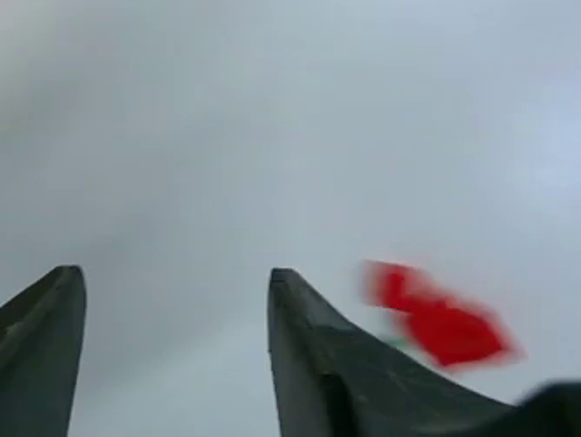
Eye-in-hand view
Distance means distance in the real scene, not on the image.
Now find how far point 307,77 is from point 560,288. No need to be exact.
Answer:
Approx. 0.14 metres.
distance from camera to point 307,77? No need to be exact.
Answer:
Approx. 0.26 metres.
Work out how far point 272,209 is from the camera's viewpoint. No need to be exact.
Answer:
Approx. 0.28 metres.
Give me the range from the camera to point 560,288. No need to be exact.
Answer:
Approx. 0.29 metres.
